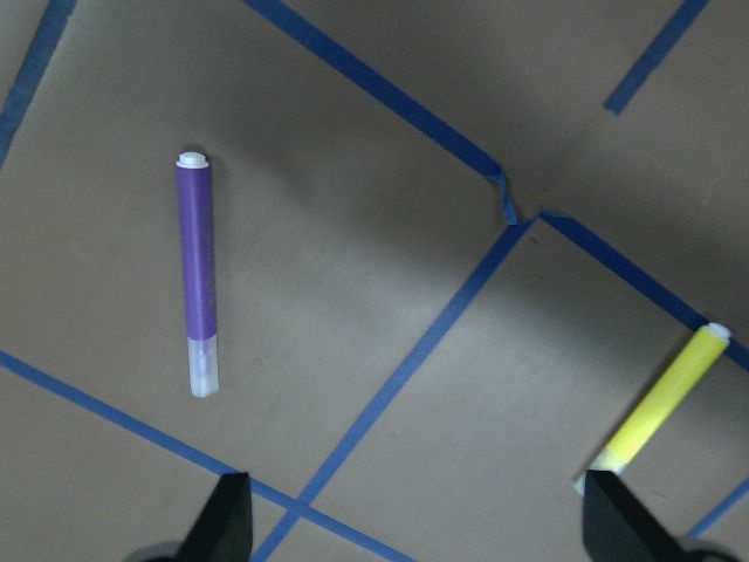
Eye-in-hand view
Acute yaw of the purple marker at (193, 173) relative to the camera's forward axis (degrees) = 7
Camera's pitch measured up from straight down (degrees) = 21
